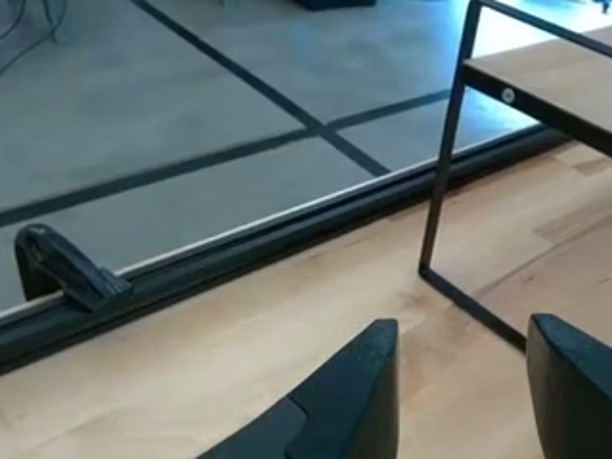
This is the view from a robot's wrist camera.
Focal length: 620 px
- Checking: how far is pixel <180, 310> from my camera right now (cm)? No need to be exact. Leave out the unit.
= 38
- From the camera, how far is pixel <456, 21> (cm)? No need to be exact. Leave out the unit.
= 374
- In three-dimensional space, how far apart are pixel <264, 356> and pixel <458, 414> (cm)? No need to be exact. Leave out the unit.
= 11
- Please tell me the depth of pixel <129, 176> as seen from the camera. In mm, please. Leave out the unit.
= 2105
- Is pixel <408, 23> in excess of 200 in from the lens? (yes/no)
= no
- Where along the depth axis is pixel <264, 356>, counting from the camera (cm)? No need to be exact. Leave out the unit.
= 35
